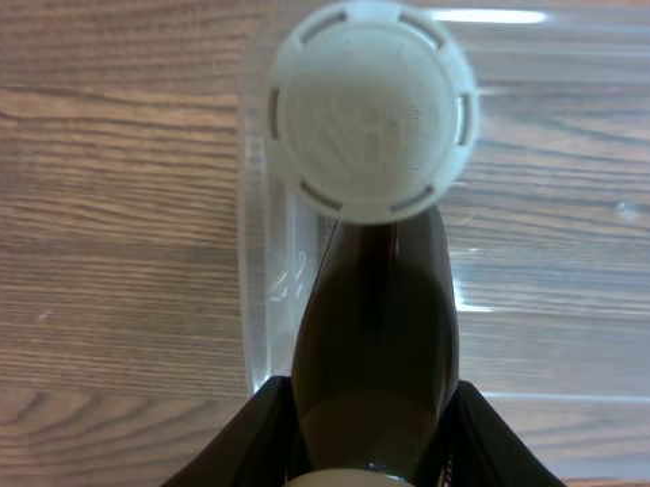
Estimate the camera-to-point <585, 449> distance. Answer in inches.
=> 9.5 inches
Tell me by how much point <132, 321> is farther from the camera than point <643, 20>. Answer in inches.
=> 2.5 inches
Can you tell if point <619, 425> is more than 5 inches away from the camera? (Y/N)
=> Y
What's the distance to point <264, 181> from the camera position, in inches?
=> 8.4 inches
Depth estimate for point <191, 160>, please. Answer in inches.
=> 8.4 inches
